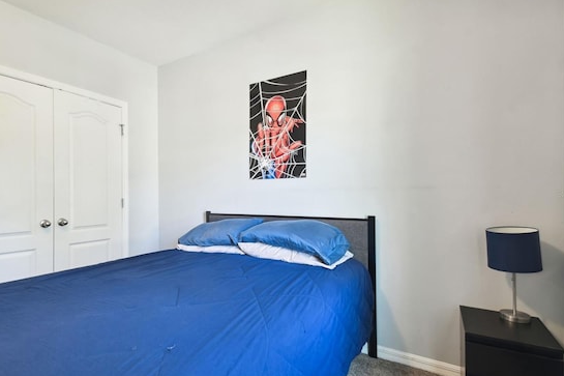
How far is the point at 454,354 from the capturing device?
6.28ft

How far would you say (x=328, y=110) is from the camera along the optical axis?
238 centimetres

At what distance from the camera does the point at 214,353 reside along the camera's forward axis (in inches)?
32.4

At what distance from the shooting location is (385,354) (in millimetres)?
2116

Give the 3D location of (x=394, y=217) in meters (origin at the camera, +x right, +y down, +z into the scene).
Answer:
(0.79, 0.21, 2.12)

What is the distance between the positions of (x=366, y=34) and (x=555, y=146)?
4.52 ft

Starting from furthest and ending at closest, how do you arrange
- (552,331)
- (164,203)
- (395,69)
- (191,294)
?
(164,203) > (395,69) > (552,331) > (191,294)

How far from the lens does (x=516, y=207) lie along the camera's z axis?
1.78 m

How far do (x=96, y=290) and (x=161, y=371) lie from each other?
0.88 meters

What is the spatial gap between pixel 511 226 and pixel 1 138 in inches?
141

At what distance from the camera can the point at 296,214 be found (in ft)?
8.18

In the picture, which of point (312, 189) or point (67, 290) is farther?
point (312, 189)

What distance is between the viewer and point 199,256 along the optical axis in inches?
83.9

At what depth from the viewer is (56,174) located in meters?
2.45

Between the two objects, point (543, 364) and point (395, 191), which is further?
point (395, 191)

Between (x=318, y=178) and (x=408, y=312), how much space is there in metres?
1.16

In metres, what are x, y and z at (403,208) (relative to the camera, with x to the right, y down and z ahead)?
(0.84, 0.15, 2.09)

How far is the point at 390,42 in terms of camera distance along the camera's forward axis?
7.09ft

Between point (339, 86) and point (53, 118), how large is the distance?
2.49m

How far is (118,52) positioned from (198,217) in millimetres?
1936

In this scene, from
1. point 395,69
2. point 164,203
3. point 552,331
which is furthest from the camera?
point 164,203

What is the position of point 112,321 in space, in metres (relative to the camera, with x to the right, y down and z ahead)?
(-0.61, 0.48, 1.00)

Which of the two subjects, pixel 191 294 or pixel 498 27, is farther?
pixel 498 27
